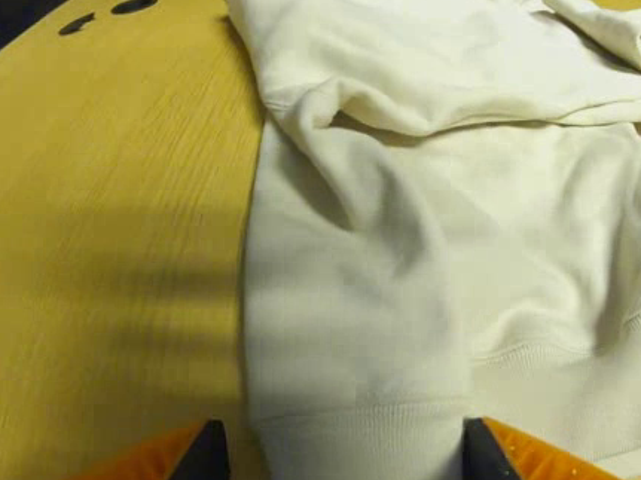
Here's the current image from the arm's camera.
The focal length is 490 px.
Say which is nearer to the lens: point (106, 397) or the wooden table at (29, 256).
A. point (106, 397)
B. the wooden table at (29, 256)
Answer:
A. point (106, 397)
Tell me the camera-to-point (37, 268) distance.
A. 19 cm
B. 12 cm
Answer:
A. 19 cm
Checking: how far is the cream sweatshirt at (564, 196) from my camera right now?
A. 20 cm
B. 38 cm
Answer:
A. 20 cm
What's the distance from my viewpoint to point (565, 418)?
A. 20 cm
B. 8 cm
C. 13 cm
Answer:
C. 13 cm
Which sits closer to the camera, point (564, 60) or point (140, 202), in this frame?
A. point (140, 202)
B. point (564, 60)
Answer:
A. point (140, 202)
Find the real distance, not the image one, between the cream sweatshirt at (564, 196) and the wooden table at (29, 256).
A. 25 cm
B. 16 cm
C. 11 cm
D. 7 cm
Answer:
A. 25 cm
